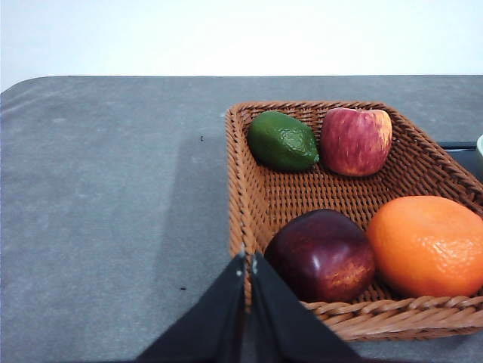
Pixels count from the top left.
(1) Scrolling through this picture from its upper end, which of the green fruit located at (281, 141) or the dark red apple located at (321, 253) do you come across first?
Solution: The green fruit.
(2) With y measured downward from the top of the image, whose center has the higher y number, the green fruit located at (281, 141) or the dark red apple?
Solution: The dark red apple.
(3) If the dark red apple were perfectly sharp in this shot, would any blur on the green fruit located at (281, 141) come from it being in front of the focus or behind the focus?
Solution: Behind the focus.
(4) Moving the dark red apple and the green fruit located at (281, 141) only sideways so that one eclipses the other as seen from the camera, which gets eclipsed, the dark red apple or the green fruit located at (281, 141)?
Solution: The green fruit.
